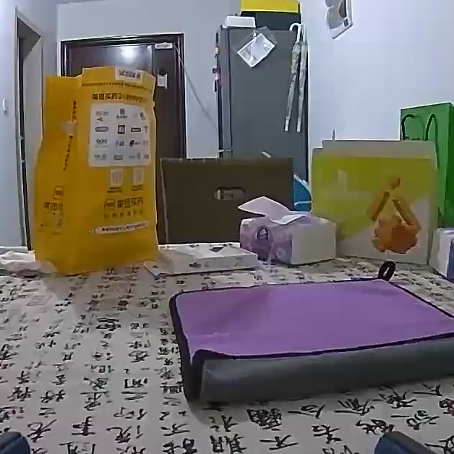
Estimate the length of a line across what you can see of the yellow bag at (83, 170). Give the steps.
Actual span: about 19.0 cm
Edges: (34, 171), (156, 169)
Span in pixels = sqrt((156 - 34)^2 + (171 - 169)^2) = 122 px
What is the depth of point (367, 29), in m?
2.059
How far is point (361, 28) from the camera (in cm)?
214.7
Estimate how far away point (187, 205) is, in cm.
154.8
